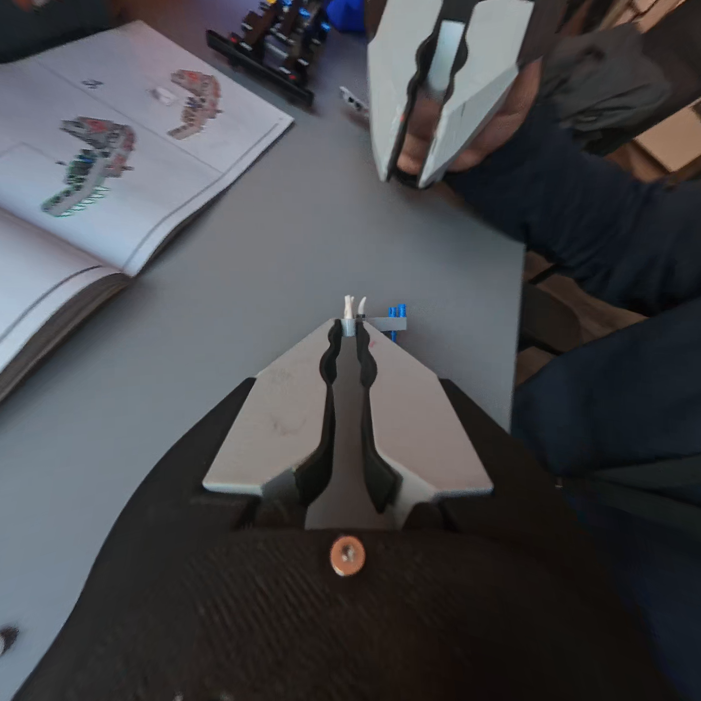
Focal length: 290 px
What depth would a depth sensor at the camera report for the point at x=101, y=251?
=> 14.4 cm
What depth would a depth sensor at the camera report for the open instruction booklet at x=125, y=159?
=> 16.8 cm
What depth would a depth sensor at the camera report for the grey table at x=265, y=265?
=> 18.2 cm
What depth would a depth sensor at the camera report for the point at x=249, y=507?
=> 6.1 cm
